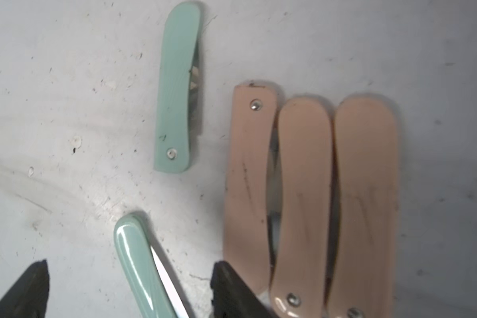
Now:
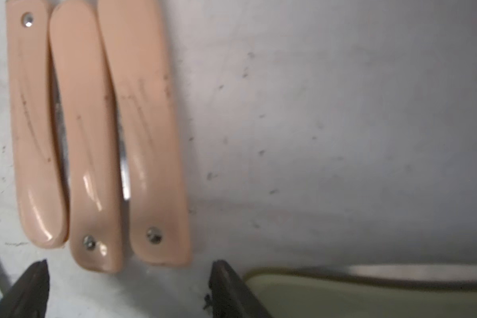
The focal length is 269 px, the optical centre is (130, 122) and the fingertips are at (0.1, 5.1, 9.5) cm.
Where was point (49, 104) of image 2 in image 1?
[266, 175]
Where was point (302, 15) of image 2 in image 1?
out of view
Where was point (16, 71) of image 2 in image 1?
[240, 143]
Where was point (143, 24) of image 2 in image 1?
[386, 141]
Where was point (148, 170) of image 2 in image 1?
[362, 261]
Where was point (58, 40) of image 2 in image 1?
[289, 130]
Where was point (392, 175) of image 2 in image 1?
out of view
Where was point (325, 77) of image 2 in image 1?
out of view
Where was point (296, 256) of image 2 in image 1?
out of view
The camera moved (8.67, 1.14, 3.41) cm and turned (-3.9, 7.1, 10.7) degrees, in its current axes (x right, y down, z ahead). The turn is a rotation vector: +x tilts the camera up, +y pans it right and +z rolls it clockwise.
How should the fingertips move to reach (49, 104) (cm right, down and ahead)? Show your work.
In image 1: (266, 175)
Lens distortion: small
Corrected for the turn = (266, 175) rotated by (3.9, -7.1, -10.7) degrees = (231, 132)
Parallax in x = 231 − 49 = 182 px
Pixels from centre = 231 − 130 = 101 px
Depth = (focal length × move right − pixels from centre × move ahead) ÷ parallax = (269 × 8.67 − 101 × 3.41) ÷ 182 = (2332.23 − 344.41) ÷ 182 = 1987.82 ÷ 182 = 10.9 cm
Right of the camera = (x − centre x) × depth ÷ focal length = (49 − 130) × 10.9 ÷ 269 = -3.3 cm
Down from the camera = (y − centre y) × depth ÷ focal length = (104 − 122) × 10.9 ÷ 269 = -0.7 cm
From the fingertips = (right, down, depth) − fingertips = (-3.3, -0.7, 10.9) − (0.1, 5.1, 9.5) = (-3.4, -5.8, 1.4) cm
Would closing now pinch that exact spot? no
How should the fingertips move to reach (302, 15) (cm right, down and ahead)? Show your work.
In image 1: out of view, so can't triangulate
Estimated depth ≈ 8.7 cm
Right of the camera ≈ 5.6 cm
Down from the camera ≈ -3.2 cm
From the fingertips = (right, down, depth) − fingertips = (5.6, -3.2, 8.7) − (0.1, 5.1, 9.5) = (5.5, -8.3, -0.8) cm
Would closing now pinch that exact spot? no
